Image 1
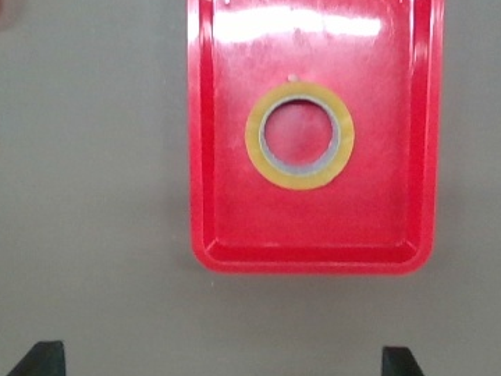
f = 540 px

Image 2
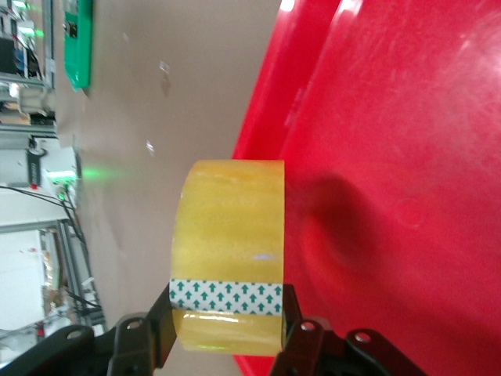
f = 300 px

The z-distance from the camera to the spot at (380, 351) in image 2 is 100mm.
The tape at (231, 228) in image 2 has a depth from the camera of 131mm.
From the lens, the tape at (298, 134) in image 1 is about 594mm away.
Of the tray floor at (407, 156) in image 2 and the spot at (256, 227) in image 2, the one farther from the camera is the tray floor at (407, 156) in image 2.
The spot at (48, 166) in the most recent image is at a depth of 1030mm.
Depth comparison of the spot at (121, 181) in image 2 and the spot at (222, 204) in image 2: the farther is the spot at (121, 181) in image 2.
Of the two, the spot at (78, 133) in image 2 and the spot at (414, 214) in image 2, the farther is the spot at (78, 133) in image 2.
